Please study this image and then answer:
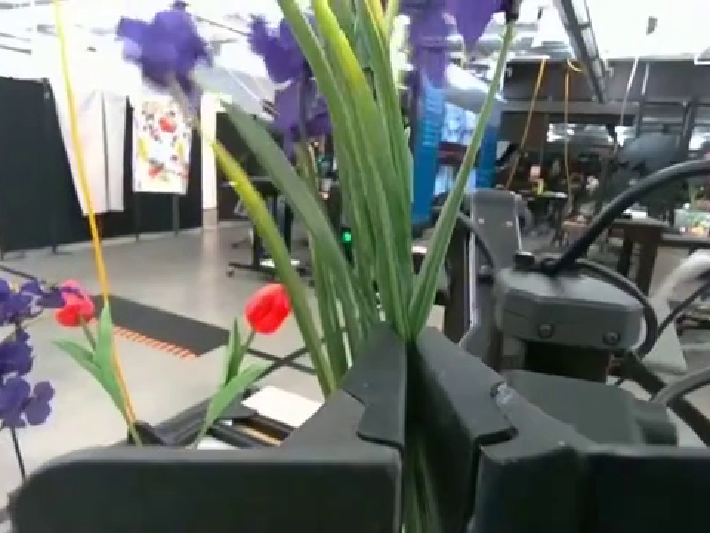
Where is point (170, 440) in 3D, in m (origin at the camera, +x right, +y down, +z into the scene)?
(-0.270, 0.255, 0.704)

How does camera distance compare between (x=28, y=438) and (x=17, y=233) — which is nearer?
(x=28, y=438)

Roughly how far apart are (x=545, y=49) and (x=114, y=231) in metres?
5.049

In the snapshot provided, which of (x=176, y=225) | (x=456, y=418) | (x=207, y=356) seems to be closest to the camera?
(x=456, y=418)

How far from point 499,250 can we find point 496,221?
3.5cm

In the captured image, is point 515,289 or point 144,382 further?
point 144,382

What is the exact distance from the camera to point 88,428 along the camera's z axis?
7.434ft

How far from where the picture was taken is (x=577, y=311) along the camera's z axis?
20.1cm

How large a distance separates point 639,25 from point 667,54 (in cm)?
39.8

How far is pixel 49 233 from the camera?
490.5 cm

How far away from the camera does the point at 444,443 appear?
0.255 feet

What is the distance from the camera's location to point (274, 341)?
3.391 meters

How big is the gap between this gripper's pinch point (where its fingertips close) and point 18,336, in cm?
28.1

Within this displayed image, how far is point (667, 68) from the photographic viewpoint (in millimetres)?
4659

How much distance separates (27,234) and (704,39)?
6.864m

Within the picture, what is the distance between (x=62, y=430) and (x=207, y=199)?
4.356m

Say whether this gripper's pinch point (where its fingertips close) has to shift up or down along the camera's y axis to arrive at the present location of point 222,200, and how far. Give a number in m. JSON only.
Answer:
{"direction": "up", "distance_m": 0.878}

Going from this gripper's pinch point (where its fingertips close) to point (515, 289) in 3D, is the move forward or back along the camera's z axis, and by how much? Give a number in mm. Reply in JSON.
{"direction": "forward", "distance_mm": 103}

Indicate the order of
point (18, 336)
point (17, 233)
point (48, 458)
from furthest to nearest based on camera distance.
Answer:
point (17, 233), point (48, 458), point (18, 336)

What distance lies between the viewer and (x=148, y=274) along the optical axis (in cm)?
463.3

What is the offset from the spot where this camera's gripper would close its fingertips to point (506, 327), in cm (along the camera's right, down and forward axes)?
(5.6, 0.8, 10.5)

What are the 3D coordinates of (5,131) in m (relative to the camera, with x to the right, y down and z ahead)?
(-3.240, -1.254, 4.479)

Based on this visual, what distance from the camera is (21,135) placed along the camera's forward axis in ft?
15.022

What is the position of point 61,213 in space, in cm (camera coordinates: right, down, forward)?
(-300.8, -53.8, 494.9)

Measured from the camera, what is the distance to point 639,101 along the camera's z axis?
187.25 inches

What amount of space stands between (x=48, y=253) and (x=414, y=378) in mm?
5804
